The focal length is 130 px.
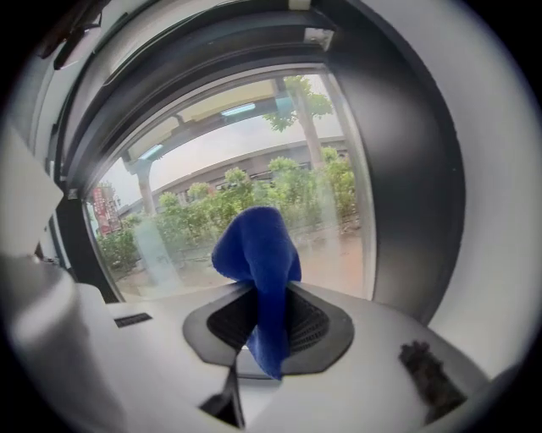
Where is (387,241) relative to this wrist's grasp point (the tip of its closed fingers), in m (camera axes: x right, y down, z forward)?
(0.171, -0.018, 0.038)

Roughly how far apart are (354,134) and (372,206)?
0.108 meters

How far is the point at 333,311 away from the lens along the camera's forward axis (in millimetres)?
57

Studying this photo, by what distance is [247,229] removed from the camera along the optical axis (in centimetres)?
10.2

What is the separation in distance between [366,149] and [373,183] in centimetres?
4.8

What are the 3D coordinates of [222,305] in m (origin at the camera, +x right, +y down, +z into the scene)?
(-0.029, 0.051, 0.062)

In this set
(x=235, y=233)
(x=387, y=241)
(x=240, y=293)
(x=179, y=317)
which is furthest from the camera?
(x=387, y=241)

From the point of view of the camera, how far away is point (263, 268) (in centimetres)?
9.0

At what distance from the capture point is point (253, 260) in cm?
9.4

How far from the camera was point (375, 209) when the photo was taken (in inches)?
6.10

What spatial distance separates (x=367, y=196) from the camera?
162 mm

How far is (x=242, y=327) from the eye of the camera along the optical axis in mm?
74

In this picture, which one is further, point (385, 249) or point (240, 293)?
point (385, 249)

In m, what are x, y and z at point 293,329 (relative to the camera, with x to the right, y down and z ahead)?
(0.016, 0.087, 0.079)

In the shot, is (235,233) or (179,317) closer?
(179,317)

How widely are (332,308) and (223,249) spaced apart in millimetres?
95

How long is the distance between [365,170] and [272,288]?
19.0 centimetres

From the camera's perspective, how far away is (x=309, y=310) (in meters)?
0.067

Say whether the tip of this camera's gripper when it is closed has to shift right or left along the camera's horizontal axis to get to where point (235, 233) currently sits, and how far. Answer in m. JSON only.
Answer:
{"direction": "left", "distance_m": 0.024}

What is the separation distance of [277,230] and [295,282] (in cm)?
4.4

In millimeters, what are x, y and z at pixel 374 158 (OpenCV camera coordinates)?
(134, -76, 132)

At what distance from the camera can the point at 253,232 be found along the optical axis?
100 millimetres

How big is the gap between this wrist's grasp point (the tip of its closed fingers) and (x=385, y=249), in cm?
18.0

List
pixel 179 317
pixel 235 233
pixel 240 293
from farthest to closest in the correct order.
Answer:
1. pixel 235 233
2. pixel 240 293
3. pixel 179 317

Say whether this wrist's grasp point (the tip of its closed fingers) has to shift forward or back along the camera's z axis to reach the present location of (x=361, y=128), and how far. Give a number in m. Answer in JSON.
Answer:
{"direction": "forward", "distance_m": 0.026}

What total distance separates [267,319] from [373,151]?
0.715ft

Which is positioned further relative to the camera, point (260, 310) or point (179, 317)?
point (260, 310)
